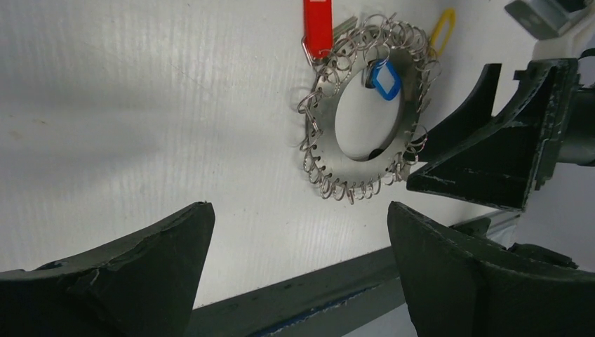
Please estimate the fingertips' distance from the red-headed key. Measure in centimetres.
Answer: 14.1 centimeters.
